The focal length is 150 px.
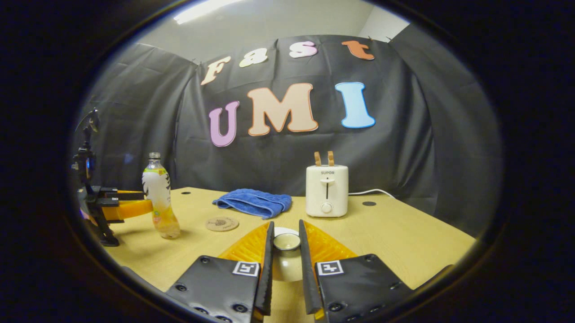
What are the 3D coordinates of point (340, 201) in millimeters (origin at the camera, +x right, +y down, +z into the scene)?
(158, 127, 404)

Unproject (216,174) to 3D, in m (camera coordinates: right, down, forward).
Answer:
(-0.485, 0.080, 0.892)

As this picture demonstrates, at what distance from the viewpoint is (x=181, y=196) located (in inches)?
25.04

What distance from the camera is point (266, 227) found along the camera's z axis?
0.421 feet

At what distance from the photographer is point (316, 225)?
1.217 feet

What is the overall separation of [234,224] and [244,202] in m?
0.148

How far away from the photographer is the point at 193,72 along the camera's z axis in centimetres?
91.9

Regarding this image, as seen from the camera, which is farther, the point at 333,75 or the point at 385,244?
the point at 333,75

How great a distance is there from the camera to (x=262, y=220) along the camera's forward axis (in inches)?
16.40

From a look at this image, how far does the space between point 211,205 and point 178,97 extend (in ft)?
3.811

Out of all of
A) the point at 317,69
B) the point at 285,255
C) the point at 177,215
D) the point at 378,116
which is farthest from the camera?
the point at 317,69

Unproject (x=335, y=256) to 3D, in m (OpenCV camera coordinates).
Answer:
(0.031, 0.068, 0.073)

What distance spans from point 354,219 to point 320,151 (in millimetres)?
439

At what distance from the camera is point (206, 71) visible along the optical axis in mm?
937

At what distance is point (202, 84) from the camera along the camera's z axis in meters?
0.949

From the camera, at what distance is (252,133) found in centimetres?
79.7

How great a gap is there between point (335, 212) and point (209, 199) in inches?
23.06

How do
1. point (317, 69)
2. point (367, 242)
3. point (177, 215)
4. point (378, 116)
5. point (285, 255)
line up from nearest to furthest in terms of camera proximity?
point (285, 255) < point (367, 242) < point (177, 215) < point (378, 116) < point (317, 69)

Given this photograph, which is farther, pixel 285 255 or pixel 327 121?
pixel 327 121

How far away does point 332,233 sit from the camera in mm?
309

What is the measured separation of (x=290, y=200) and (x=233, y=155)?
498 millimetres

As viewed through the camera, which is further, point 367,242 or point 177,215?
point 177,215

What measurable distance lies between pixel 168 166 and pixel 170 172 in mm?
62
